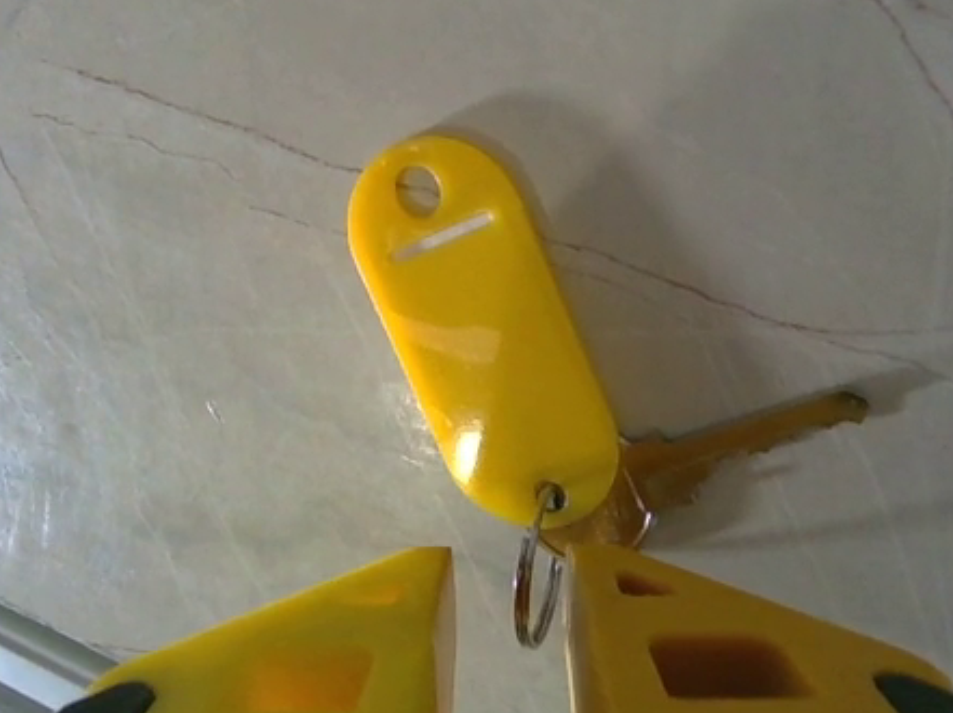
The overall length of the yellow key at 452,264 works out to 5 centimetres.
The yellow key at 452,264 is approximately 2 centimetres in width.
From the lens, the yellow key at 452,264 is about 10 centimetres away.
